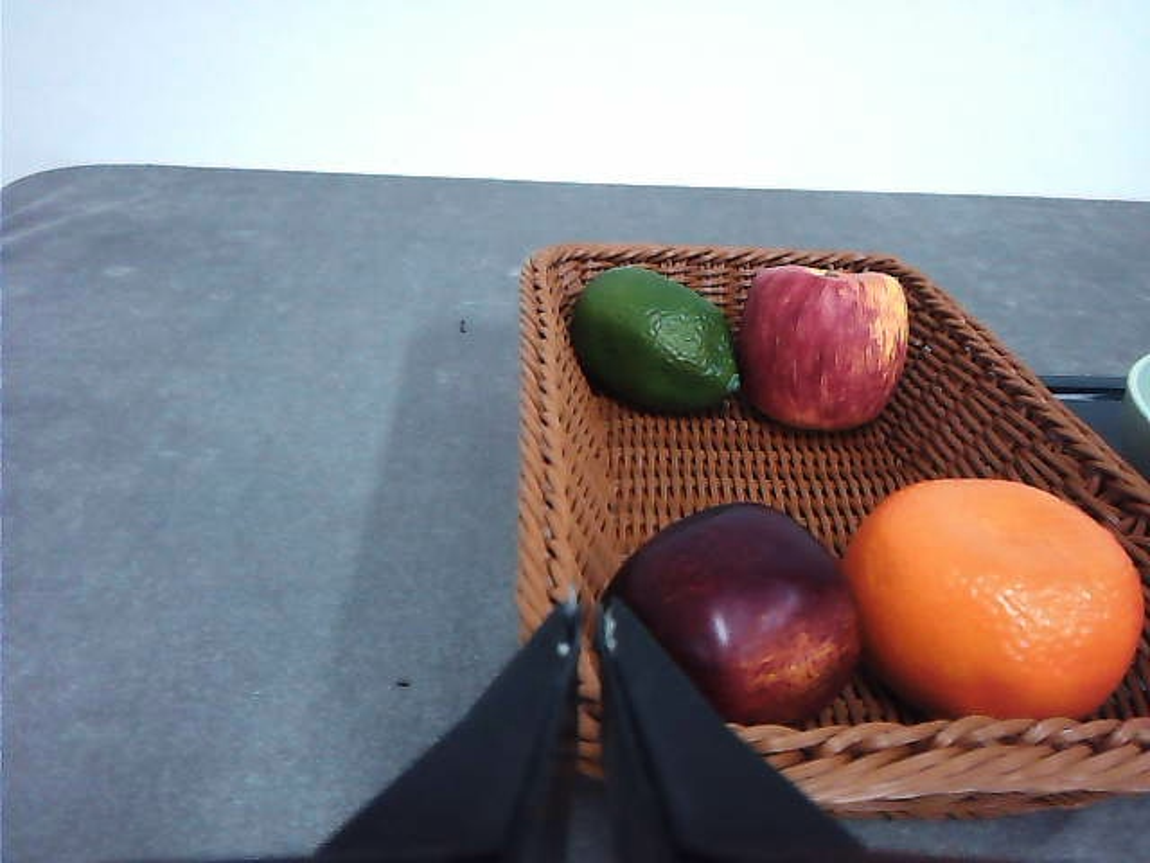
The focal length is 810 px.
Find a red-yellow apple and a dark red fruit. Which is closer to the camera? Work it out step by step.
Red-yellow apple: pixel (825, 342), depth ≈ 33.0 cm
Dark red fruit: pixel (744, 608), depth ≈ 19.8 cm
Compare the depths: 19.8 < 33.0
Closer to the camera: dark red fruit
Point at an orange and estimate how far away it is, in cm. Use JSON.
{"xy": [994, 596], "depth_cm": 20.8}
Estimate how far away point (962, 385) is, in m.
0.34
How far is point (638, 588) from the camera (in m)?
0.21
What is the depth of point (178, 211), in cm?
57.6
